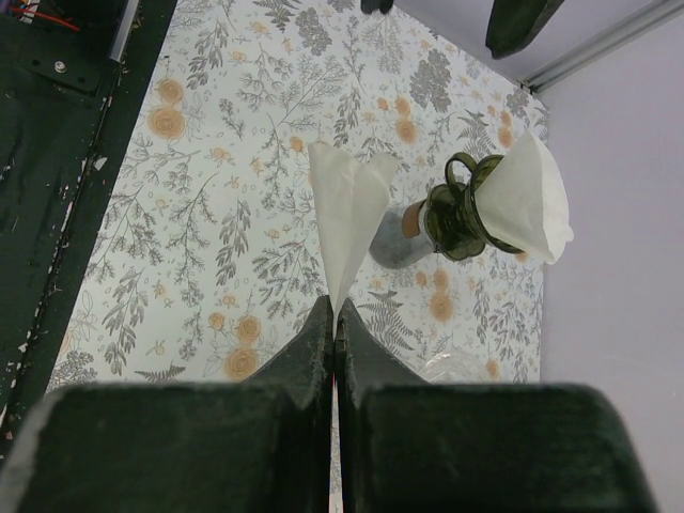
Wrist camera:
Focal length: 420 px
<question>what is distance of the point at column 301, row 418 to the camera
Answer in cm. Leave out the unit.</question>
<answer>4.3</answer>
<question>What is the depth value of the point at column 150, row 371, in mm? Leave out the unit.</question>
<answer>432</answer>
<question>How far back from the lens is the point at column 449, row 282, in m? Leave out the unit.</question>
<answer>0.655</answer>
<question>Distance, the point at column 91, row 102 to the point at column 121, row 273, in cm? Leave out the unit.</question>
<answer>18.6</answer>
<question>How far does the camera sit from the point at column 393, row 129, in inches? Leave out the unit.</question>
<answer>25.5</answer>
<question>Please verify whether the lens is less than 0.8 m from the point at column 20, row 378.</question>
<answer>Yep</answer>
